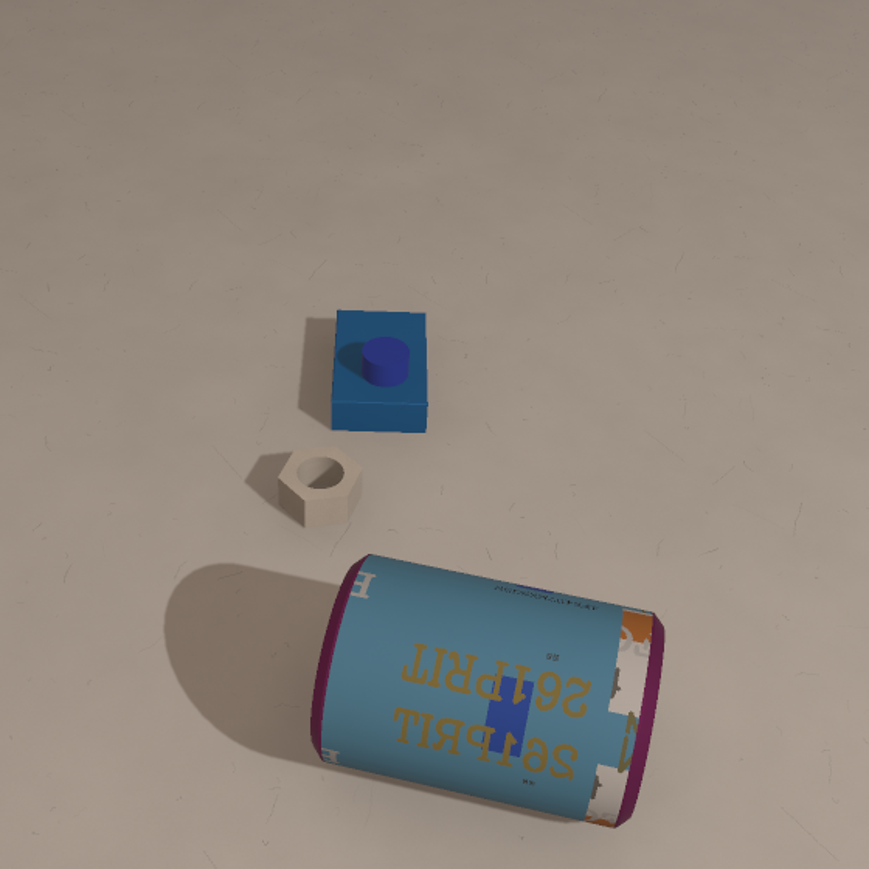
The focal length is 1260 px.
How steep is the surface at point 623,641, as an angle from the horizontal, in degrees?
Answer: 2
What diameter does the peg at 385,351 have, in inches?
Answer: 0.9
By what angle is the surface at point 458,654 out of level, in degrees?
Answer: 24
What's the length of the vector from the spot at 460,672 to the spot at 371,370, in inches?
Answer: 8.4
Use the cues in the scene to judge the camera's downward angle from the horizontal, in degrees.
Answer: 41
